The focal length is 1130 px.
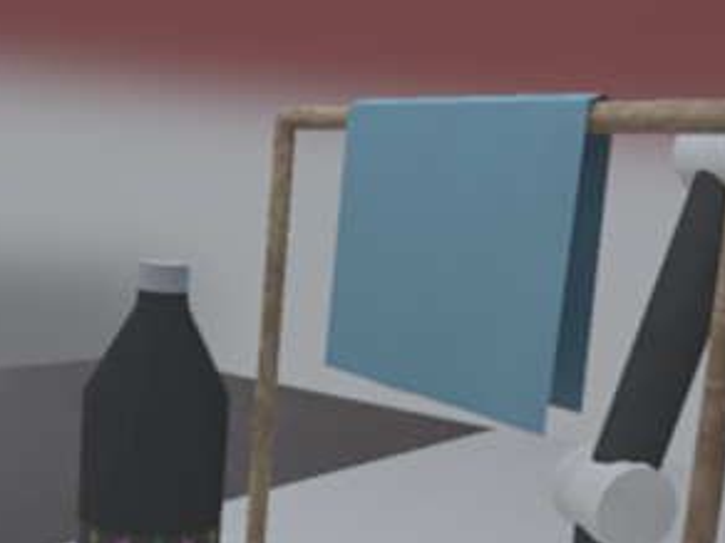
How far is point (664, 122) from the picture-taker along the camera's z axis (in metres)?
0.549

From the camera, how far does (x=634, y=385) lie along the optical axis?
2.893 ft

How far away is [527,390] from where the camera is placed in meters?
0.607

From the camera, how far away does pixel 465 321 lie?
0.656 m

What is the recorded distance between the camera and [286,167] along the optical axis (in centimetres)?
84.8

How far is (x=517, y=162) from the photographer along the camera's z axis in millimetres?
628

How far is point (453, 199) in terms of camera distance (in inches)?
26.43

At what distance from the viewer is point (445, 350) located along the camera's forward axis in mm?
669

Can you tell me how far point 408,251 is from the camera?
702mm
